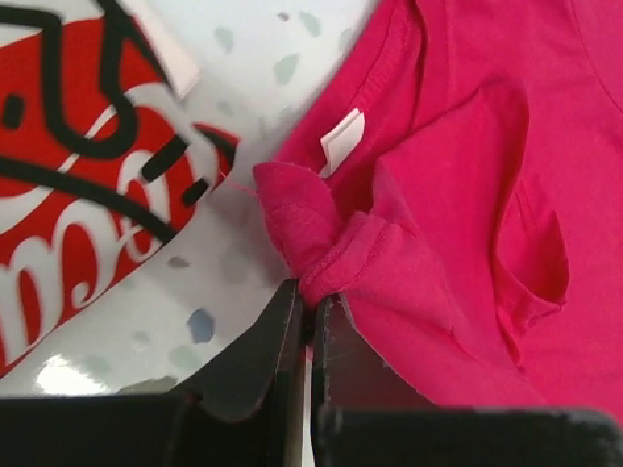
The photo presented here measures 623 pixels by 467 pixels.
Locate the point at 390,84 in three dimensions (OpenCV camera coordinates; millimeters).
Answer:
(40, -76, 257)

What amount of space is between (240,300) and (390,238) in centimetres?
8.7

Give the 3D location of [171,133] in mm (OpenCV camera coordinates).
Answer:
(-49, -36, 183)

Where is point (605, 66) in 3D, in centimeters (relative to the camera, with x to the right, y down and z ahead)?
(19.7, -11.2, 32.6)

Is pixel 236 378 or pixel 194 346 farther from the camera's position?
pixel 194 346

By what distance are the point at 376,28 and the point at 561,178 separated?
6.34 inches

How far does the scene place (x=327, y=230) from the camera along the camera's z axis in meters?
0.18

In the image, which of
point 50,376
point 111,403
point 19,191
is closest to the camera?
point 111,403

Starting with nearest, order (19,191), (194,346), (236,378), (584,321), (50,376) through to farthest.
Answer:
(236,378), (19,191), (50,376), (194,346), (584,321)

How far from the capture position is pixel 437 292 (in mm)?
213

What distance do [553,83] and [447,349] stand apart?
0.18 metres

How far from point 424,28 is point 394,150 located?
0.07 meters

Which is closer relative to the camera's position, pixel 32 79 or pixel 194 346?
pixel 32 79

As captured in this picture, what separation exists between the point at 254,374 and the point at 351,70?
194mm

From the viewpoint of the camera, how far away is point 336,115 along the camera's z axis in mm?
244

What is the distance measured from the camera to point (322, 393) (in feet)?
0.25

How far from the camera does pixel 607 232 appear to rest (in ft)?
1.13

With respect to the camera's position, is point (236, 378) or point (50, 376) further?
point (50, 376)

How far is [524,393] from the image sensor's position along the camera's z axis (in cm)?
30.7

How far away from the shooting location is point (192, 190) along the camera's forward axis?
0.624ft

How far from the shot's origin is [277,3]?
0.23 metres

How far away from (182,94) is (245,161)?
41 mm

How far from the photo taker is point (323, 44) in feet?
0.80
